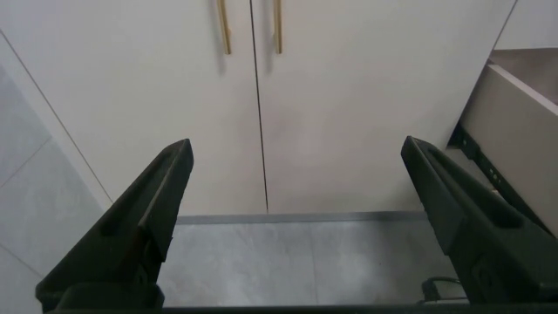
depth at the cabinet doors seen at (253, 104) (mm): 507
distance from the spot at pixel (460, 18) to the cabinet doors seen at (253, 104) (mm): 357
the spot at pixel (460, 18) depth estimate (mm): 415
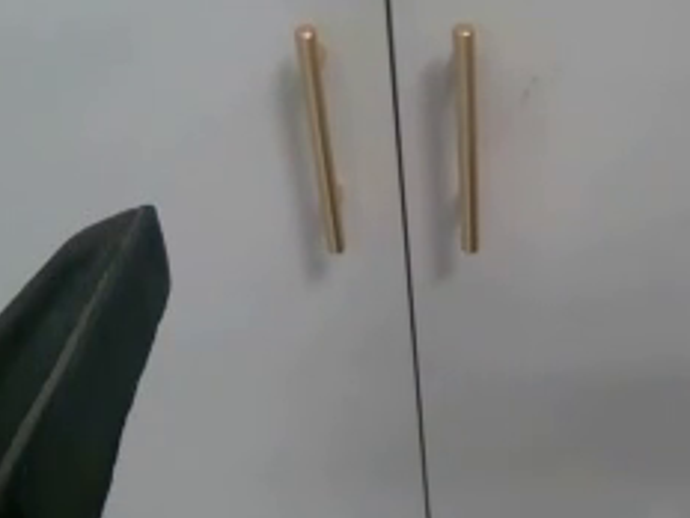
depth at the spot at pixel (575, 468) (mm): 713
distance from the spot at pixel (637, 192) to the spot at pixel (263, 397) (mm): 296
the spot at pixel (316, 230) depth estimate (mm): 574
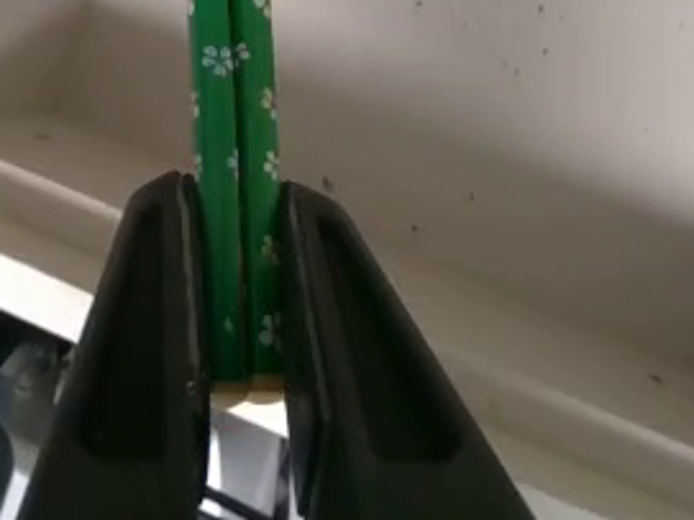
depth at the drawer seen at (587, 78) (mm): 398
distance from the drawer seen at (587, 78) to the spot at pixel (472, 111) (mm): 50
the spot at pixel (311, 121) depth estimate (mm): 406
